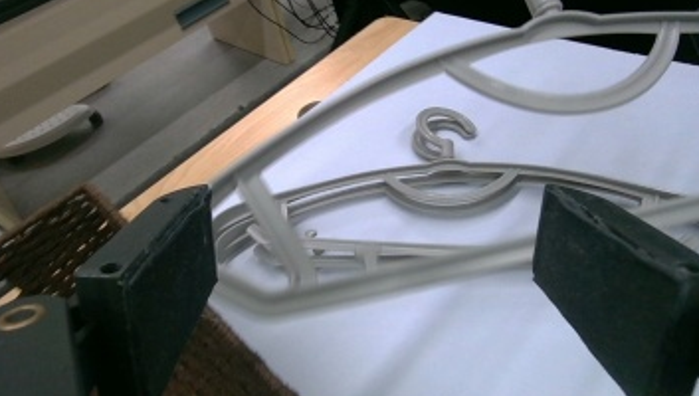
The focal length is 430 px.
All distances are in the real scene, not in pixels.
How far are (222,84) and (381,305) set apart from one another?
64.05 inches

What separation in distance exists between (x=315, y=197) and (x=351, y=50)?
318 millimetres

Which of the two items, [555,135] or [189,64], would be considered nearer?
[555,135]

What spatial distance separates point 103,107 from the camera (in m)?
1.807

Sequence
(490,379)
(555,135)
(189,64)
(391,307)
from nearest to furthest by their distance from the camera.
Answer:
(490,379) < (391,307) < (555,135) < (189,64)

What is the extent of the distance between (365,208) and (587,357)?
208 millimetres

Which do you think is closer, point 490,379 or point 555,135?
point 490,379

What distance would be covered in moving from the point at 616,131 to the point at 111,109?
1.899m

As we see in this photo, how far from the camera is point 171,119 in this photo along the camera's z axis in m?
1.661

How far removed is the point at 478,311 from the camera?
328 mm

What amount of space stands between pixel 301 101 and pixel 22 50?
3.277ft

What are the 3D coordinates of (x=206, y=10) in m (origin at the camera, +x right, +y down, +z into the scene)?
(-0.487, -0.638, 1.419)

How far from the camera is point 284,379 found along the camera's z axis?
31.9 cm

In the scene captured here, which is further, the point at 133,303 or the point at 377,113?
the point at 377,113

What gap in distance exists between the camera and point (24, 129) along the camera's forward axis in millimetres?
1184

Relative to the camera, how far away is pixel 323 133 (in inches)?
19.42

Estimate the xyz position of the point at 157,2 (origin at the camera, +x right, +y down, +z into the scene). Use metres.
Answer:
(-0.601, -0.609, 1.290)

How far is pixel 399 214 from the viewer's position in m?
0.401

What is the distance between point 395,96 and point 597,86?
0.218 m

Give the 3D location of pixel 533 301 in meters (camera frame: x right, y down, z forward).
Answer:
(0.136, 0.077, 0.325)

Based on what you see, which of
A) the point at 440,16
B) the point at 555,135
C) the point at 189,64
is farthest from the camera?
the point at 189,64

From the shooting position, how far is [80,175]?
152.5 centimetres

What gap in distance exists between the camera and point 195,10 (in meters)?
1.389
